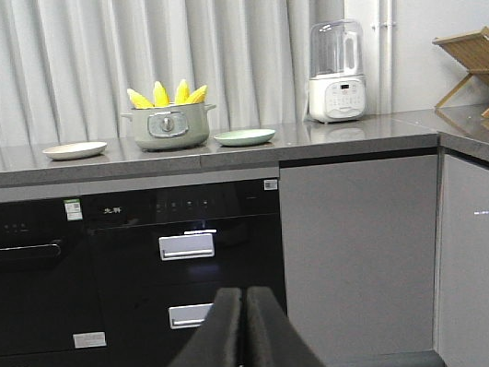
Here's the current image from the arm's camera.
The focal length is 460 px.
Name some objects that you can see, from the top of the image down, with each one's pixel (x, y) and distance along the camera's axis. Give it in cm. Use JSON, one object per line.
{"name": "yellow corn", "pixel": [138, 100], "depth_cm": 153.6}
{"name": "gray cooking pot", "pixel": [171, 126], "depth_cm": 143.7}

